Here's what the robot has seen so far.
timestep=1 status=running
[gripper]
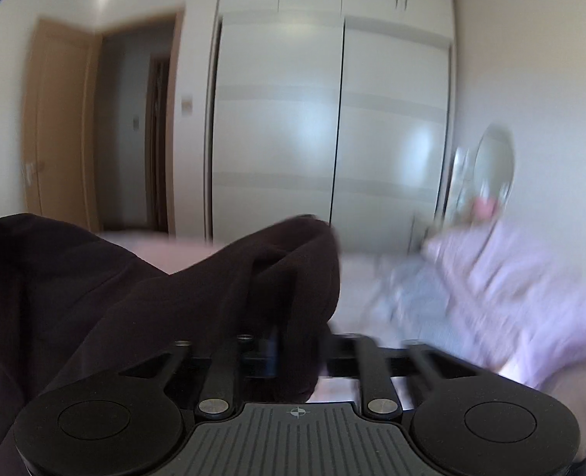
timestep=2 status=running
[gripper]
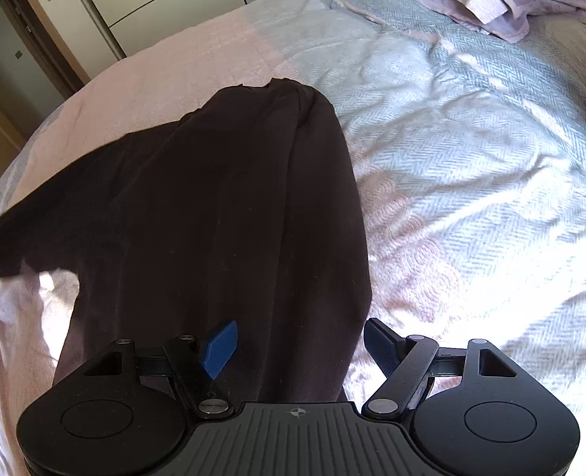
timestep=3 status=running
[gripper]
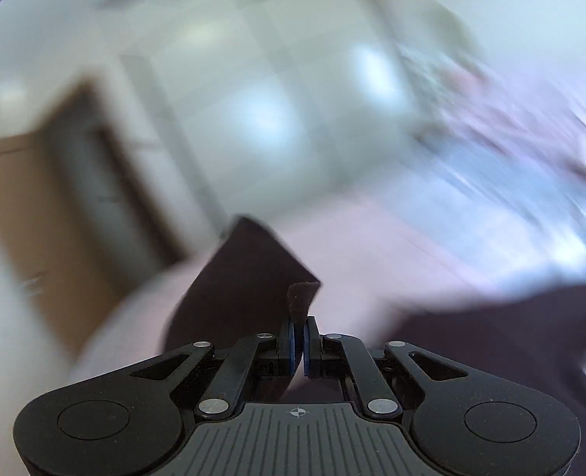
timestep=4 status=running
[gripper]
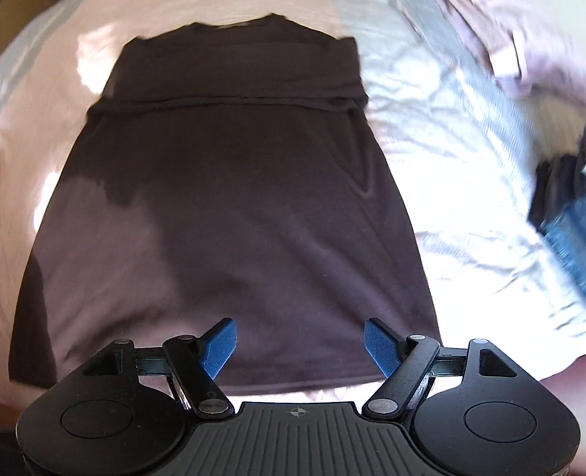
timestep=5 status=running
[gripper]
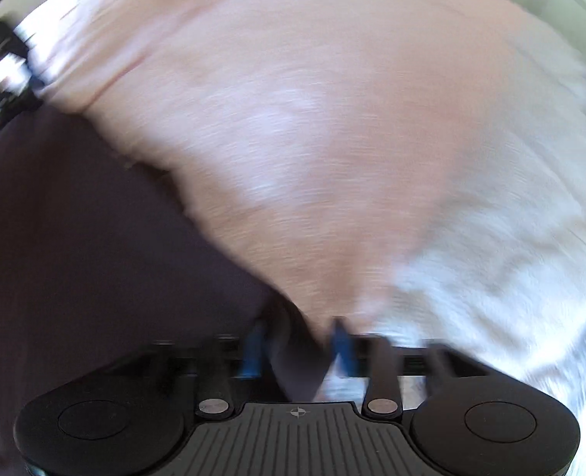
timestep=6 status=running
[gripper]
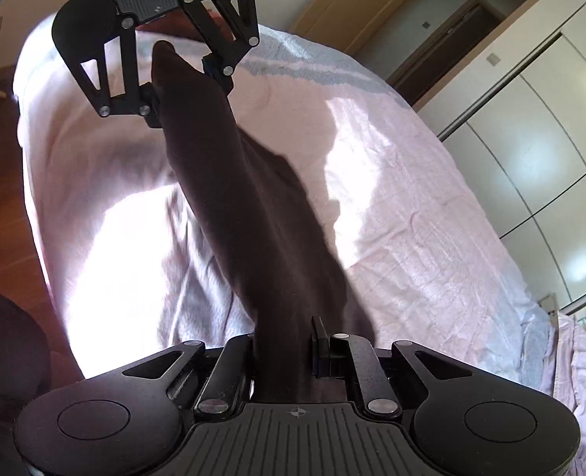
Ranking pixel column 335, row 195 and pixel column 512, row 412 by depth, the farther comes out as pixel column 335, row 195.
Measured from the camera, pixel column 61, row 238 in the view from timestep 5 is 16.4 cm away.
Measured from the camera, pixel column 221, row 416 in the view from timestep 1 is 5.2 cm away.
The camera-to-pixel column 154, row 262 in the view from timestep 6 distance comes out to 23.5 cm.
